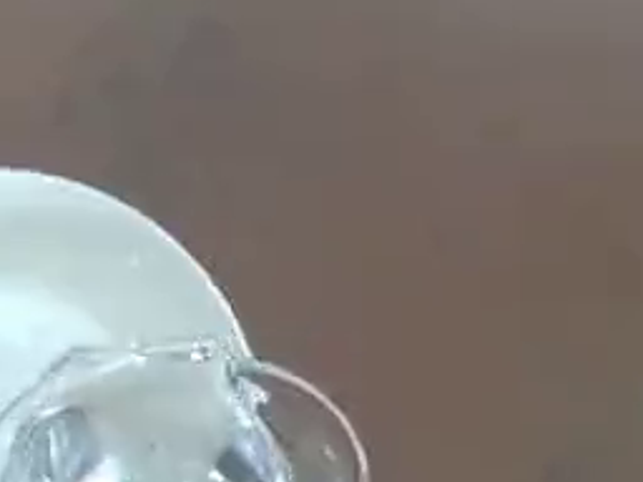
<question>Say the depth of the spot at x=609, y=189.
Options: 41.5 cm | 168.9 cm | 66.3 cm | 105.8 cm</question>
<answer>41.5 cm</answer>
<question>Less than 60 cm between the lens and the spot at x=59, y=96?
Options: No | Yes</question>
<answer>Yes</answer>
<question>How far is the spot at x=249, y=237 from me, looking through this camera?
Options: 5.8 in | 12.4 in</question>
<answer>12.4 in</answer>
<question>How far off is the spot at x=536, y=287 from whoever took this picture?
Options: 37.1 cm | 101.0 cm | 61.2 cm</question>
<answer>37.1 cm</answer>
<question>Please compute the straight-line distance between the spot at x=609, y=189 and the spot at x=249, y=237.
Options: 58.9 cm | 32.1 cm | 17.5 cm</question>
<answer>17.5 cm</answer>
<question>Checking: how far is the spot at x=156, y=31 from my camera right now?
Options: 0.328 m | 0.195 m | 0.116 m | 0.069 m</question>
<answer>0.328 m</answer>
